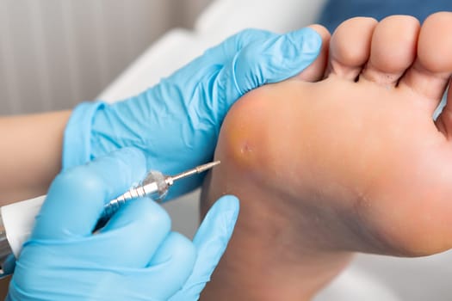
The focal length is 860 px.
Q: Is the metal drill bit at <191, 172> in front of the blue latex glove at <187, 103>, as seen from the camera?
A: Yes.
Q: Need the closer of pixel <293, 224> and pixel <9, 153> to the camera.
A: Pixel <293, 224>.
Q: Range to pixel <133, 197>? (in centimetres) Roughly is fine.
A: ~29 cm.
